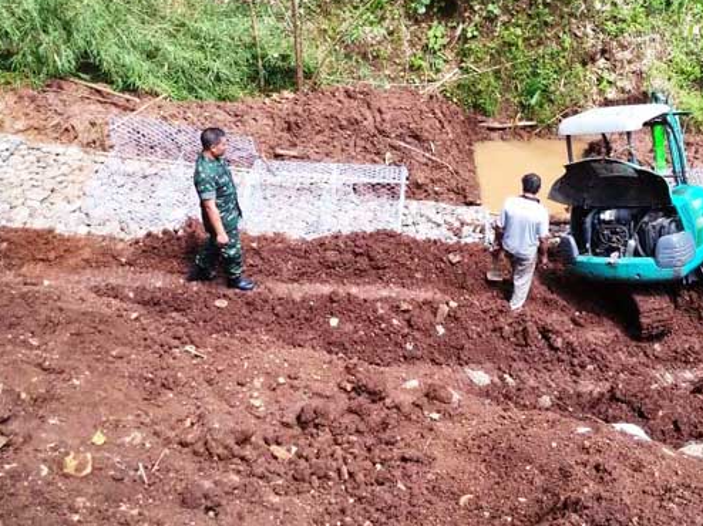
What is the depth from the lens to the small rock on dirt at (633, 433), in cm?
566.0
